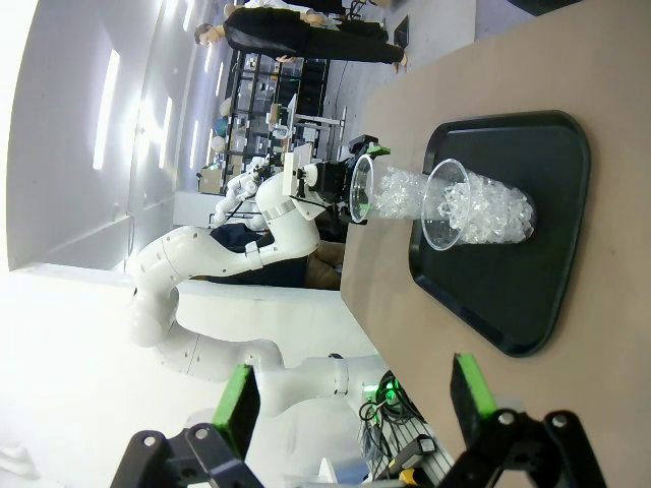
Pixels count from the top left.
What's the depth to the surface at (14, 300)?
99.9 cm

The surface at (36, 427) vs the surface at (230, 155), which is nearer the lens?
The surface at (36, 427)

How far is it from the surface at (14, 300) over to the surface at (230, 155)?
428.9 cm

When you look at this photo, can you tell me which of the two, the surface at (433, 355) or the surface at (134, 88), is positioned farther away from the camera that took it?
The surface at (134, 88)

